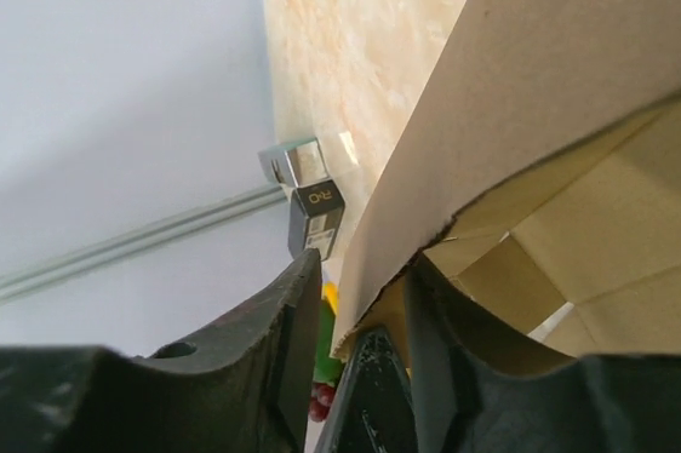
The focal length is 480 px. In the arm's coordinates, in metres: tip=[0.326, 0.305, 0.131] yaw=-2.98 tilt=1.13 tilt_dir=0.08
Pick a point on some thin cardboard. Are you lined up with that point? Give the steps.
Thin cardboard: pixel (662, 218)
Spot straight below the gripper: (612, 163)
Offset right in the image ≈ 0.025 m
Offset up in the image ≈ -0.008 m
Image right, in the arm's axes = (cos(yaw), sin(yaw)) = (cos(-2.98), sin(-2.98)) = (-0.987, -0.161)
Image up, in the arm's axes = (-sin(yaw), cos(yaw)) = (0.161, -0.987)
Move = offset right × image right + offset up × image up = 0.025 × (-0.987, -0.161) + (-0.008) × (0.161, -0.987) = (-0.026, 0.004) m
Target = tip + move = (0.326, 0.305) + (-0.026, 0.004) = (0.300, 0.309) m
Length of the move = √((-0.026)² + 0.004²) = 0.026 m
Lined up (within 0.02 m)? 0.026 ≥ 0.02, so no
